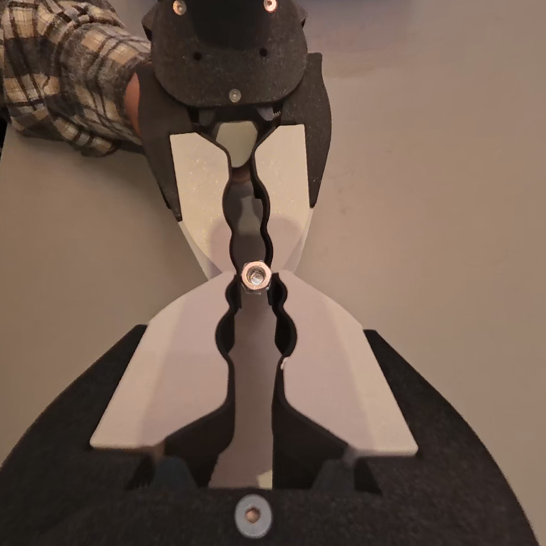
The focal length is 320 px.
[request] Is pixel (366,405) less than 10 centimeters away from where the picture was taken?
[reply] Yep
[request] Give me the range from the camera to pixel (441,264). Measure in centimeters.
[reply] 27.8 centimeters
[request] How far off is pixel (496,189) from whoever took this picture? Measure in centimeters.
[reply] 29.6 centimeters
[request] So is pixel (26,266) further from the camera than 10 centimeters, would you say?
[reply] Yep
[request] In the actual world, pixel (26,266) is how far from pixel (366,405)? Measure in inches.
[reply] 12.5 inches
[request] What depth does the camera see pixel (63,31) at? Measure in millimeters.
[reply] 219 millimeters
